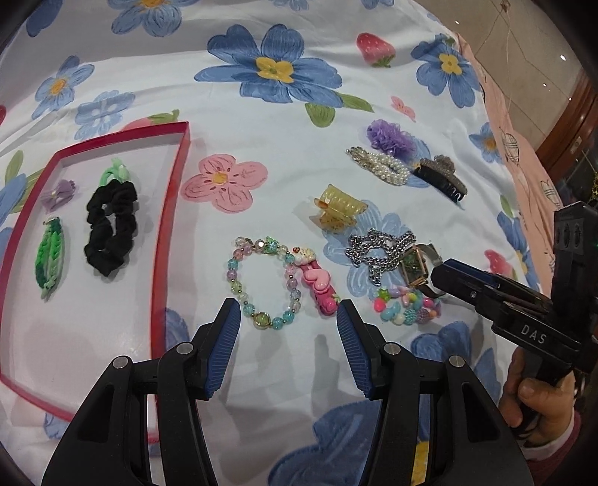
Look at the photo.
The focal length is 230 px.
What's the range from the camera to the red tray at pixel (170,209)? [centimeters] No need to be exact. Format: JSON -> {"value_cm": 17}
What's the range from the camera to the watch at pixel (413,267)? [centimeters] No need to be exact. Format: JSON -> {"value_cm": 19}
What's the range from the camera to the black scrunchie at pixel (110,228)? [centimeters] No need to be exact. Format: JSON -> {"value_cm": 15}
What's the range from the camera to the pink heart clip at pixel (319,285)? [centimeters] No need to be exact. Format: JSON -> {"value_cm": 17}
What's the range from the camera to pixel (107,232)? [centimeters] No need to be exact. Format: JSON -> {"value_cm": 15}
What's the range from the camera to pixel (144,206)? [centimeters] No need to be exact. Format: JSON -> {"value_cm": 18}
